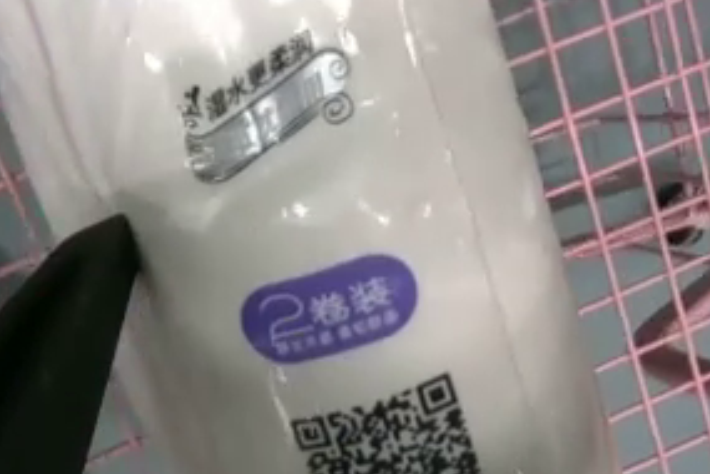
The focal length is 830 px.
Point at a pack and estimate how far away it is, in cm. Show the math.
Location: (310, 288)
Edges: (143, 276), (527, 143)
Size in pixels = sqrt((527 - 143)**2 + (276 - 143)**2) = 406 px
True size ~ 6.2 cm
Distance from the camera = focal length * true size / size in pixels = 830 * 6.2 / 406 = 12.7 cm
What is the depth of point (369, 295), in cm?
12.0
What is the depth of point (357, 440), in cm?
12.6
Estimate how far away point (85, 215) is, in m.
0.130
